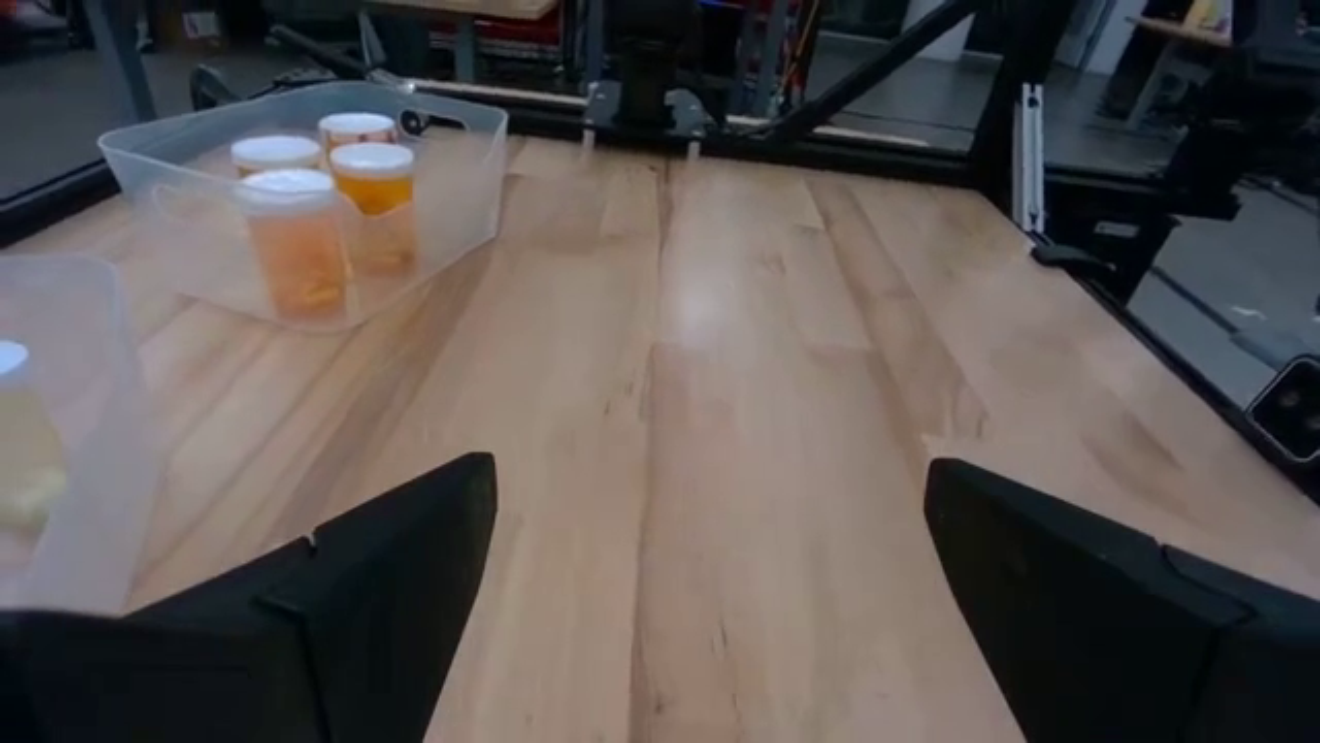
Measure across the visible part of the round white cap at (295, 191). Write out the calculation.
Physical size ≈ 4.6 cm
Opposite edges: (236, 191), (335, 191)
Size in pixels = 335 - 236 = 99 px
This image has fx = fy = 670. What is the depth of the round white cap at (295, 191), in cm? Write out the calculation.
Depth = focal length * physical size / size in pixels = 670 * 4.6 / 99 = 31.1 cm
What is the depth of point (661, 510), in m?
0.284
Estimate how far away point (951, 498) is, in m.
0.099
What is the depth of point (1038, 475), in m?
0.334
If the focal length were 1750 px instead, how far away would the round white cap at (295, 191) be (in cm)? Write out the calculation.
Depth = focal length * physical size / size in pixels = 1750 * 4.6 / 99 = 81.3 cm
